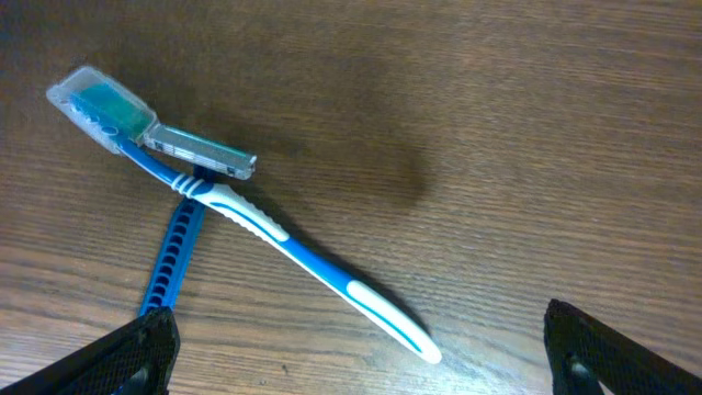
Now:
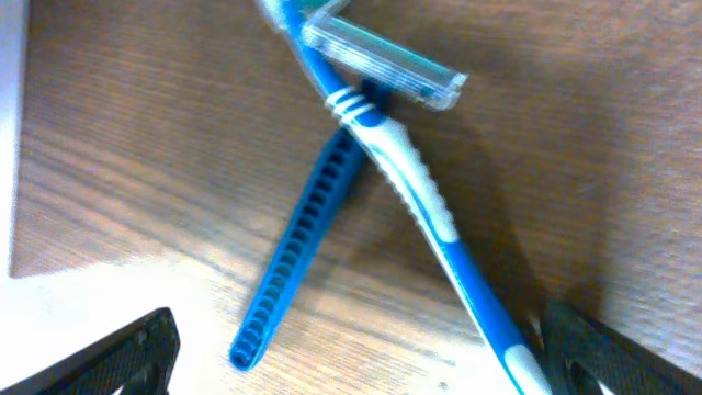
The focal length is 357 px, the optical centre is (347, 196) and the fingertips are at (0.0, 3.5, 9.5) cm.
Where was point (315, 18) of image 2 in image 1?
[153, 129]
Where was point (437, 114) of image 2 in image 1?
[244, 183]
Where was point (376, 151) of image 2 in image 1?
[215, 205]
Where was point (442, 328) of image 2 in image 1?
[277, 327]
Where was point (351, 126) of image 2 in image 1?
[192, 196]
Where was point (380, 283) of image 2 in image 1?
[229, 303]
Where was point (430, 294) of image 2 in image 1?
[265, 303]
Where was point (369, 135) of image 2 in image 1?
[206, 197]
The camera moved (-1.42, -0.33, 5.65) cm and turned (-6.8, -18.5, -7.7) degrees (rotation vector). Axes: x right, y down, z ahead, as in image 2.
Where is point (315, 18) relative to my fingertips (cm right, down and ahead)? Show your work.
Match in image 1: (153, 129)
Lens distortion: small
With the camera's turn undone = (153, 129) rotated by (6.8, 18.5, 7.7) degrees = (292, 77)
Shift in y = 77 - 18 = 59 px
Pixels from centre = 77 - 196 = -119 px
Depth = (focal length * move down - pixels from centre * move ahead) / shift = (357 * (-0.33) - (-119) * 5.65) / 59 = (-117.81 - (-672.35)) / 59 = 554.54 / 59 = 9.4 cm
Right of the camera = (x - centre x) * depth / focal length = (315 - 347) * 9.4 / 357 = -0.8 cm
Down from the camera = (y - centre y) * depth / focal length = (18 - 196) * 9.4 / 357 = -4.7 cm
From the fingertips = (right, down, depth) - fingertips = (-0.8, -4.7, 9.4) - (0.0, 3.5, 9.5) = (-0.8, -8.2, -0.1) cm
Is that point where the fingertips would close? no
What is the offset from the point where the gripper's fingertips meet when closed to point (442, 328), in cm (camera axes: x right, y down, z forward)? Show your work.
Match in image 1: (277, 327)
Lens distortion: small
With the camera's turn undone = (277, 327) rotated by (6.8, 18.5, 7.7) degrees = (380, 276)
Shift in x = 380 - 442 = -62 px
Pixels from centre = 380 - 347 = 33 px
Depth = (focal length * move right - pixels from centre * move ahead) / shift = (357 * (-1.42) - 33 * 5.65) / (-62) = (-506.94 - 186.45) / (-62) = -693.39 / (-62) = 11.2 cm
Right of the camera = (x - centre x) * depth / focal length = (442 - 347) * 11.2 / 357 = 3.0 cm
Down from the camera = (y - centre y) * depth / focal length = (328 - 196) * 11.2 / 357 = 4.1 cm
From the fingertips = (right, down, depth) - fingertips = (3.0, 4.1, 11.2) - (0.0, 3.5, 9.5) = (3.0, 0.6, 1.7) cm
Is that point where the fingertips would close? maybe
